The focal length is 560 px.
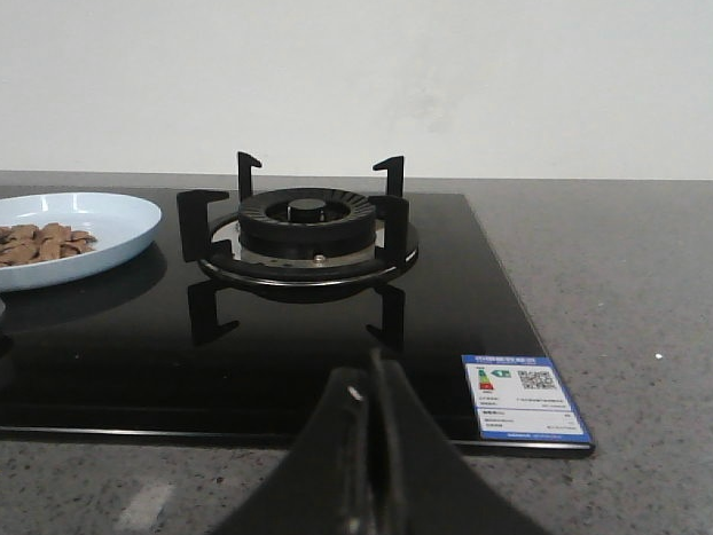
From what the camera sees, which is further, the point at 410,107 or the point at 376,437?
the point at 410,107

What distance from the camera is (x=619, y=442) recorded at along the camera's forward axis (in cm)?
24.9

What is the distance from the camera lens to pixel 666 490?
0.223 metres

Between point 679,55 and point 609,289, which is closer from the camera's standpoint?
point 609,289

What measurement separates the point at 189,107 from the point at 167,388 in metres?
0.517

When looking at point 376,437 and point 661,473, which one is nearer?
point 376,437

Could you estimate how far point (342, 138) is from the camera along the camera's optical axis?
2.337 feet

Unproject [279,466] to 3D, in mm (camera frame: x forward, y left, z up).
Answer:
(79, 11, -28)

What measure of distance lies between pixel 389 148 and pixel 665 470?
54.2cm

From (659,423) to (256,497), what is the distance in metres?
0.247

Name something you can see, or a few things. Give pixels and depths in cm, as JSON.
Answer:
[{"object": "blue label", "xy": [523, 396], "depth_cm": 26.5}, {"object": "plate", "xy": [122, 227], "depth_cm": 47.2}]

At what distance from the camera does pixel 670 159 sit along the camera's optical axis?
0.702 m

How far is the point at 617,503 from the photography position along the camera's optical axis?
216 mm

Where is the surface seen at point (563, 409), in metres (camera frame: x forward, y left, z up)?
(0.257, -0.093, -0.064)

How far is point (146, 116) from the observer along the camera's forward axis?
71.3cm

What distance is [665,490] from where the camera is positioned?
0.223 meters

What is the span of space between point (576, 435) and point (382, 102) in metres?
0.531

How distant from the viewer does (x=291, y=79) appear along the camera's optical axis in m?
0.685
